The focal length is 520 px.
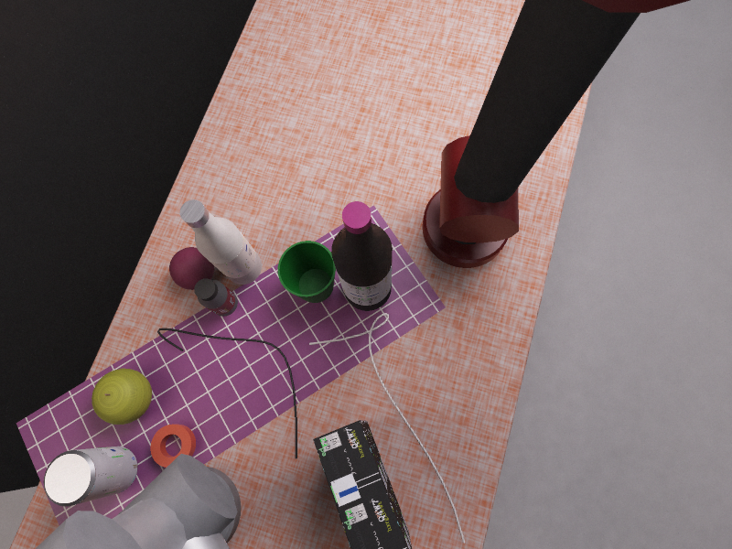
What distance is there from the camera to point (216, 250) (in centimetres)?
68.8

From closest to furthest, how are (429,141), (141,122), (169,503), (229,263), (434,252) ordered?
(169,503) → (229,263) → (434,252) → (429,141) → (141,122)

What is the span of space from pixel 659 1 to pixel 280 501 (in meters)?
0.718

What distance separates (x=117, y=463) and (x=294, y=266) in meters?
0.363

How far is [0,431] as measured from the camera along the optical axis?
1.030 metres

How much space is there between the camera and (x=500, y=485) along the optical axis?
1.603m

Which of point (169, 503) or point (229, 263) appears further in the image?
point (229, 263)

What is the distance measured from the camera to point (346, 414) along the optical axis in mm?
773

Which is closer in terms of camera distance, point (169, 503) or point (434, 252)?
point (169, 503)

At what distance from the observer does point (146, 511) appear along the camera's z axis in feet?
1.632

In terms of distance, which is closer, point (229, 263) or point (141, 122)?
point (229, 263)

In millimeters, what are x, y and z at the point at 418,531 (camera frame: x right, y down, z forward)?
(74, 359, 727)

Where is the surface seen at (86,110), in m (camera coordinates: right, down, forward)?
(-0.542, -0.318, 1.007)

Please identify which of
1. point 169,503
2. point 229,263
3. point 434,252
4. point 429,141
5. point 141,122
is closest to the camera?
point 169,503

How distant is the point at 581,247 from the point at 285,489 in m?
1.419

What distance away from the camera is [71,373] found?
119.9cm

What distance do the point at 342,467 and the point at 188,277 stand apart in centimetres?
38.7

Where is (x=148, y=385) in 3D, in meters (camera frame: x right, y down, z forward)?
(-0.318, 0.163, 0.761)

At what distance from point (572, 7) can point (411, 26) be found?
670 millimetres

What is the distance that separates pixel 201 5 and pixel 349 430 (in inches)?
45.90

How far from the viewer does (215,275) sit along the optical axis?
84.1 centimetres

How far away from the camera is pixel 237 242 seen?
70.7cm

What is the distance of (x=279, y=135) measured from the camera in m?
0.907
